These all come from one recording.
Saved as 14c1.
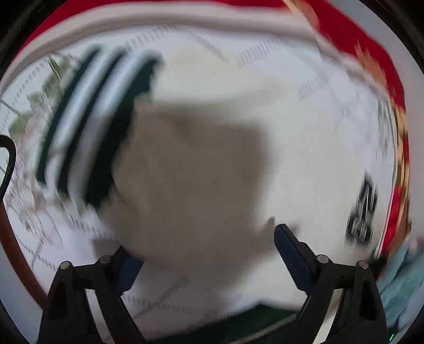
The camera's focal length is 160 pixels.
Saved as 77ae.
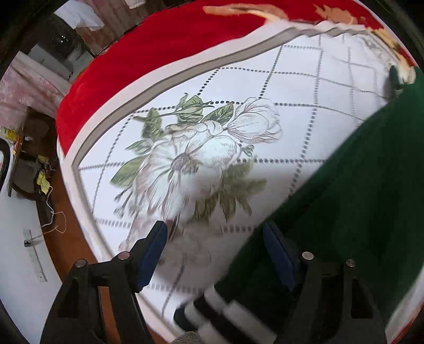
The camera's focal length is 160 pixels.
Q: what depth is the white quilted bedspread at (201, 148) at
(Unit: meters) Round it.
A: ~0.13 meters.
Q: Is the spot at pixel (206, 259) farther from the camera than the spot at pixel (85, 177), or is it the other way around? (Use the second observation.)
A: The spot at pixel (85, 177).
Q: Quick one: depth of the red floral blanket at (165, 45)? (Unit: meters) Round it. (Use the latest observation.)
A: ~0.16 meters.
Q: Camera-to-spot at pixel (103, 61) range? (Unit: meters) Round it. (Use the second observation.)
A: ~0.17 meters.
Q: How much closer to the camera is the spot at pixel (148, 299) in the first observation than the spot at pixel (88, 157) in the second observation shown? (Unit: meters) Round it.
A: 0.03 meters.
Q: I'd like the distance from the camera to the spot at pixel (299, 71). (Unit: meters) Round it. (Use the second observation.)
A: ~0.13 meters.
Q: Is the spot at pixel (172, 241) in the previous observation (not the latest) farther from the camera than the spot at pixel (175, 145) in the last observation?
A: No.
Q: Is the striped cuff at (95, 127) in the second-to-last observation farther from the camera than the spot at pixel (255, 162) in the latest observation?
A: No.
